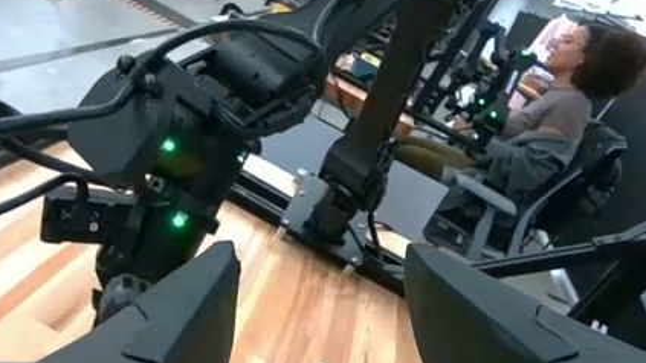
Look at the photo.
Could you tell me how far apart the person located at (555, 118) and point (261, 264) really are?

Measured point to point, the person located at (555, 118) and point (261, 264) are 1520mm apart.

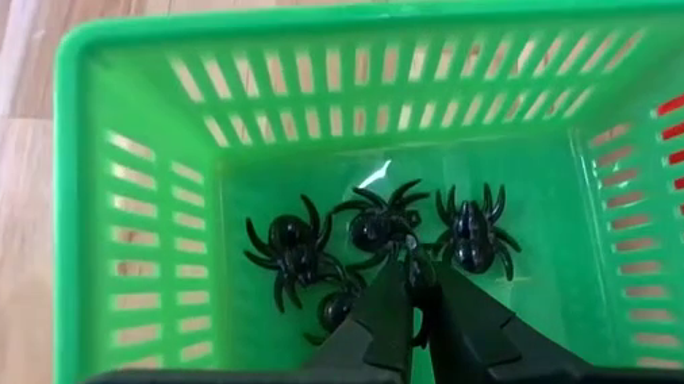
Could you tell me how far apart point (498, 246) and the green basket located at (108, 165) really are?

Measured point to point, point (498, 246) and the green basket located at (108, 165) are 109mm apart.

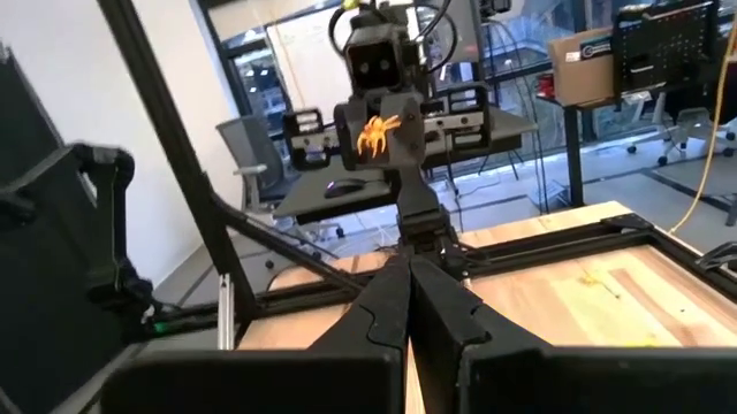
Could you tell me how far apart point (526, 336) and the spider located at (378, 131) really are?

Measured point to point, point (526, 336) and the spider located at (378, 131) are 238mm apart.

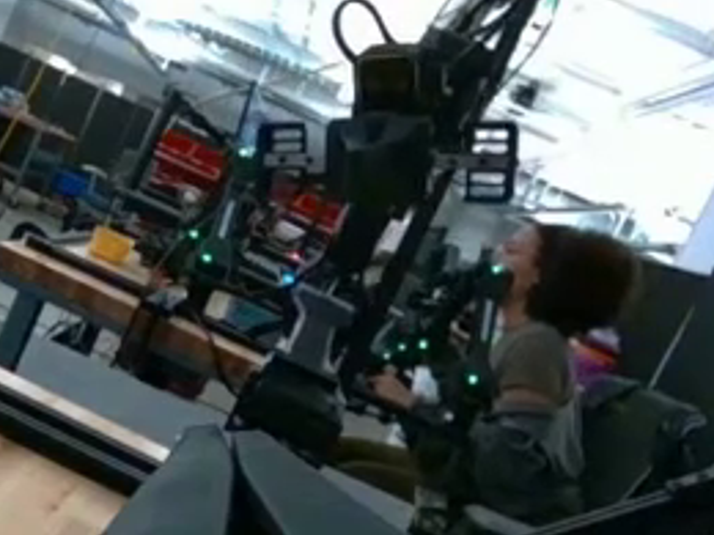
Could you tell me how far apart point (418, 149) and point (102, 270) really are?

Measured point to point, point (418, 149) and point (102, 270) are 1452mm apart.

